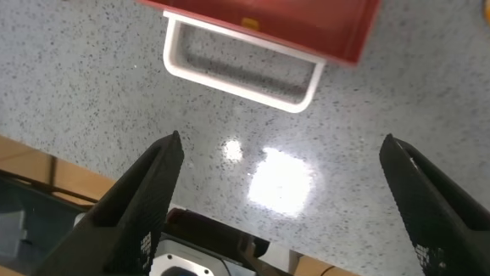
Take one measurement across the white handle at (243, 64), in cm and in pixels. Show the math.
True size ≈ 14.8 cm
Opposite edges: (165, 40), (316, 88)
Size in pixels = √((316 − 165)² + (88 − 40)²) = 158 px
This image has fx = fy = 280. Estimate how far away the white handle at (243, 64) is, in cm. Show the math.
Depth = focal length × true size / size in pixels = 280 × 14.8 / 158 = 26.2 cm
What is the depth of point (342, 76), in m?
0.283
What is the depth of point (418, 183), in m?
0.096
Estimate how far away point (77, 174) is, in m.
1.144
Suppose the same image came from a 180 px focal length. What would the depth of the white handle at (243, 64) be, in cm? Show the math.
Depth = focal length × true size / size in pixels = 180 × 14.8 / 158 = 16.9 cm
